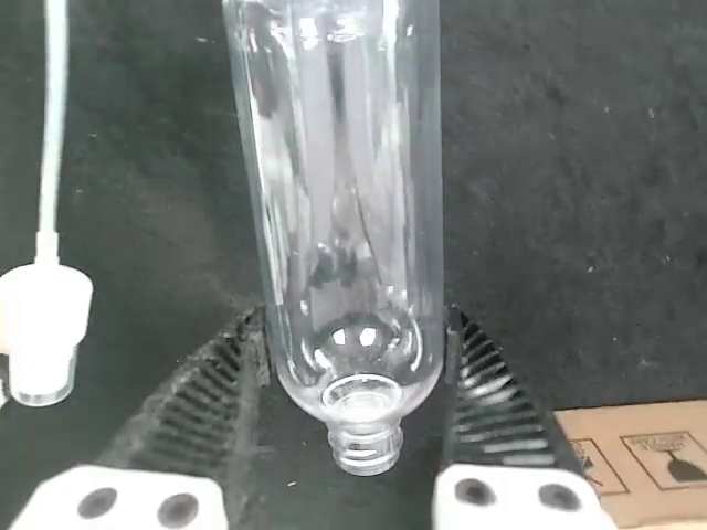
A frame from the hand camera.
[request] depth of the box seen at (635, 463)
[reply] 14.9 cm
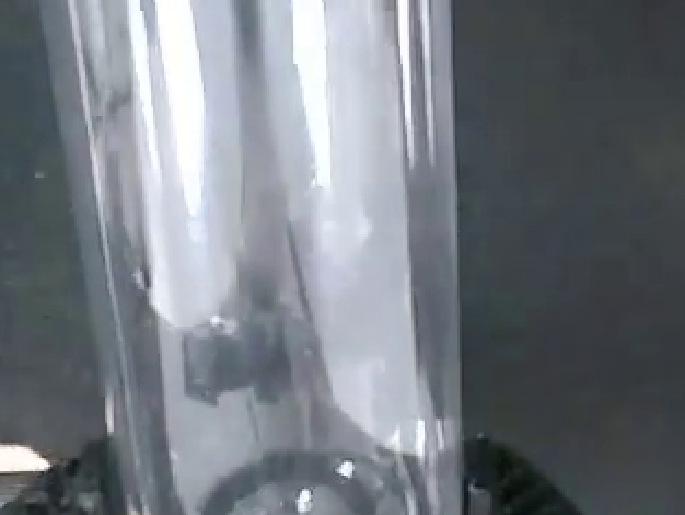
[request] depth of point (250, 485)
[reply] 11.4 cm
